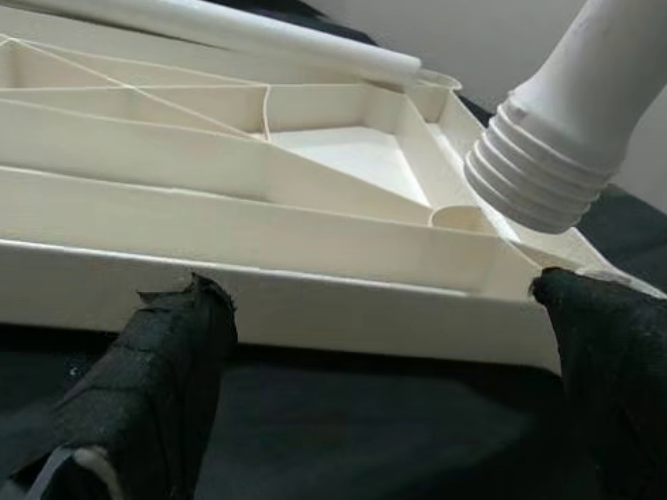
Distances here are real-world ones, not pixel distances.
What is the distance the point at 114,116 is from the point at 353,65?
19.7 centimetres

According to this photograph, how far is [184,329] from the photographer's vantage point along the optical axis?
82 mm

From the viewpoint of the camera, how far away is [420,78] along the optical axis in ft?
1.42

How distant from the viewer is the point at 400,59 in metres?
0.42

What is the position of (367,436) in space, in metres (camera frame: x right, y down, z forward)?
(0.011, 0.059, 0.175)

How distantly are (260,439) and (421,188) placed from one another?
0.713 ft

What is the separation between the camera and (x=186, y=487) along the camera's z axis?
3.05 inches

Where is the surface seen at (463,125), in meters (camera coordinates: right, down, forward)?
(0.095, -0.091, 0.399)

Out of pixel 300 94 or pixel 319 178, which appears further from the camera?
pixel 300 94

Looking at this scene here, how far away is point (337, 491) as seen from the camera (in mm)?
156

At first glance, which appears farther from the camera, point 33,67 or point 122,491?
point 33,67

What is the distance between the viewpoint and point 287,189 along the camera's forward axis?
0.884 feet

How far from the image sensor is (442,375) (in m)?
0.21

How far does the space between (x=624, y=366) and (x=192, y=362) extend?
60mm

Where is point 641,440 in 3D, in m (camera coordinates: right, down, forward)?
(0.039, 0.024, 0.069)

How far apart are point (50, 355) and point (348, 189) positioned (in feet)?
0.47

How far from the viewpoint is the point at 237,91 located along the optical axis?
32.8cm

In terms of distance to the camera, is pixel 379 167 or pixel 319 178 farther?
pixel 379 167

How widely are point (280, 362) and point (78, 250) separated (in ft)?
0.25

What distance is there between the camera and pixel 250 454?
0.524ft

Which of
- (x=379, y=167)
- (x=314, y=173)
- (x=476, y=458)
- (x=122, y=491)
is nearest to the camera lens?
(x=122, y=491)

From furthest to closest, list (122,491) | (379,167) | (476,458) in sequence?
(379,167) > (476,458) > (122,491)

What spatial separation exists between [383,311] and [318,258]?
4.0 cm
